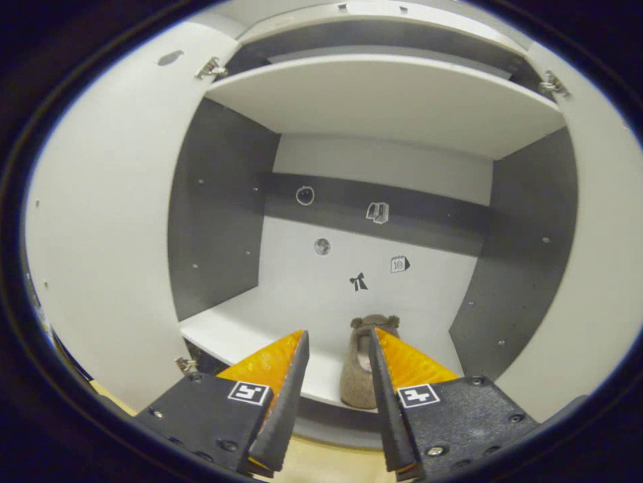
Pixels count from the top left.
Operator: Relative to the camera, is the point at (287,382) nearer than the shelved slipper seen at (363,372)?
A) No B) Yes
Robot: B
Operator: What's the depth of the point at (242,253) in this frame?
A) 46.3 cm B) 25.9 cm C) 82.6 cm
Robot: A
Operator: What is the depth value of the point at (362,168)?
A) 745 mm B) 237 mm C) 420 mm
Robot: C
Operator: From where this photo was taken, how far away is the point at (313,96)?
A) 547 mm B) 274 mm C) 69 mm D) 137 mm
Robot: B
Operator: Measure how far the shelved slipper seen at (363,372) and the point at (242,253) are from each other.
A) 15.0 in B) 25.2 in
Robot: A
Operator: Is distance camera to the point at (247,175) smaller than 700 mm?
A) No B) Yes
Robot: B
